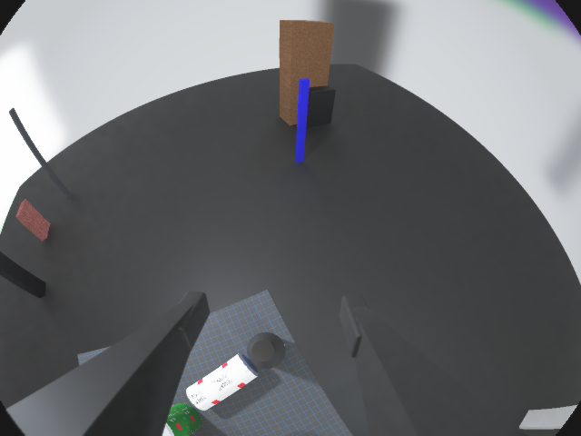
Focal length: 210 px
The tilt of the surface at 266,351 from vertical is 90°.
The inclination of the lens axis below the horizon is 55°.
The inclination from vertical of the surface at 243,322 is 90°.
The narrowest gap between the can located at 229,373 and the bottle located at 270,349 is 1.4 centimetres.
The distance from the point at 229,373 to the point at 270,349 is 11.7 centimetres.
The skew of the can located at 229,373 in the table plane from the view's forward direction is 47°.
